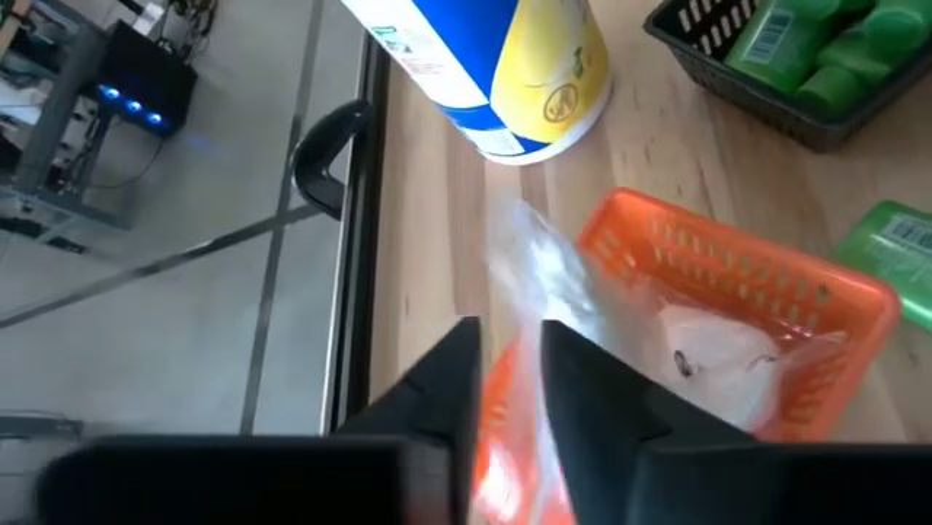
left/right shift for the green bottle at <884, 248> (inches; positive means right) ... 6.0
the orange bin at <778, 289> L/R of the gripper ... right
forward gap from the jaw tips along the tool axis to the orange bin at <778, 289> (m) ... 0.071
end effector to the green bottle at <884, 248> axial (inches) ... 3.0
